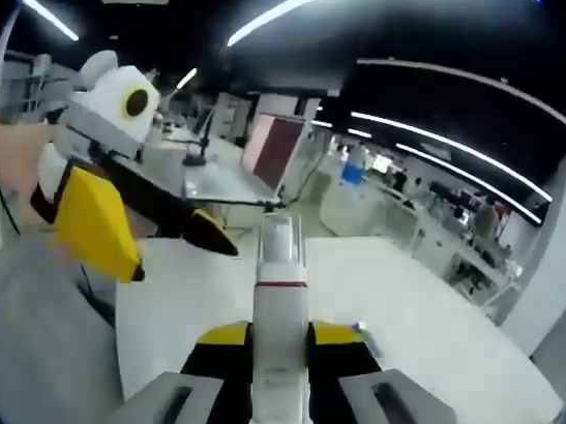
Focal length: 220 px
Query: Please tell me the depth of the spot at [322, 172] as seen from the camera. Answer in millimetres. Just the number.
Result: 3508
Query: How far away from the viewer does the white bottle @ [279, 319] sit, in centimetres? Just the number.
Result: 9.9
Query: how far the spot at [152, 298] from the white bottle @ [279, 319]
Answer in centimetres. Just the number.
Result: 34.2
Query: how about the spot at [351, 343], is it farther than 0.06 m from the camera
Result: yes
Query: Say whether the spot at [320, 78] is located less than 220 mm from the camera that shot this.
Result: no
